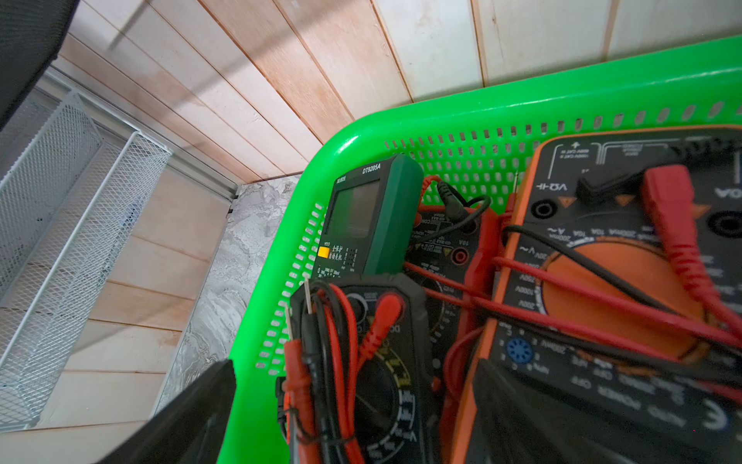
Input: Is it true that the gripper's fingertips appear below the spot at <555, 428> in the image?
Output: No.
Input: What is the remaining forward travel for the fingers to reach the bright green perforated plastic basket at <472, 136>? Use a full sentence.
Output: The gripper's remaining advance to be level with the bright green perforated plastic basket at <472, 136> is 10.8 cm.
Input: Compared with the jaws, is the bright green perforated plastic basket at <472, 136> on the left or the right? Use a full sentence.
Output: To bring the tool in line with the bright green perforated plastic basket at <472, 136>, nudge it right.
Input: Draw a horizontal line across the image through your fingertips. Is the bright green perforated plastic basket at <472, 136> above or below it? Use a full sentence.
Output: In the image, the bright green perforated plastic basket at <472, 136> is above the fingertips.
